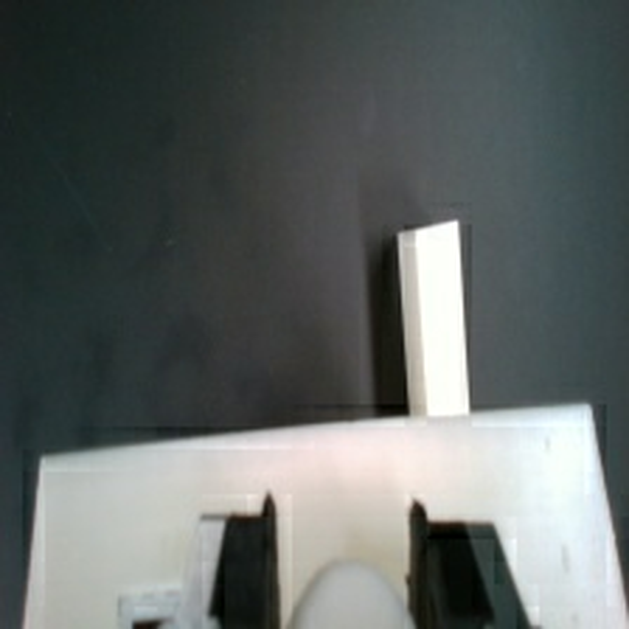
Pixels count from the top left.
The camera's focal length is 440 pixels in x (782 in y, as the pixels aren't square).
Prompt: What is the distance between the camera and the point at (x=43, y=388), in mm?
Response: 216 mm from the camera.

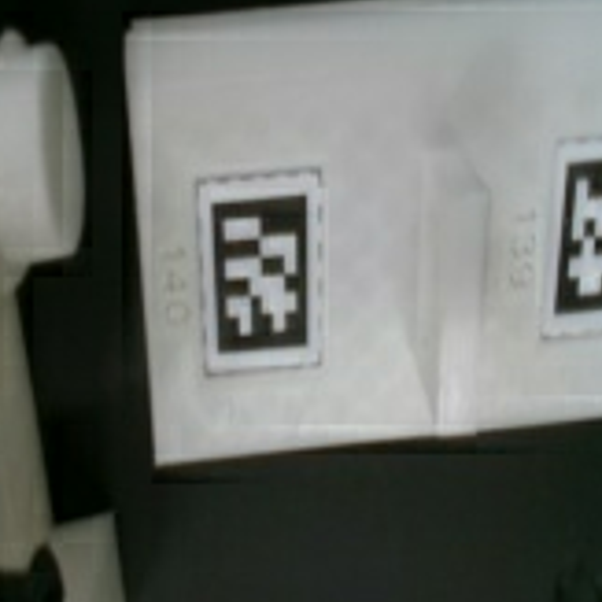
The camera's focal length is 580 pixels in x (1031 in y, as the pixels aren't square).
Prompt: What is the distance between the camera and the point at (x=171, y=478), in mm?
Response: 146 mm from the camera.

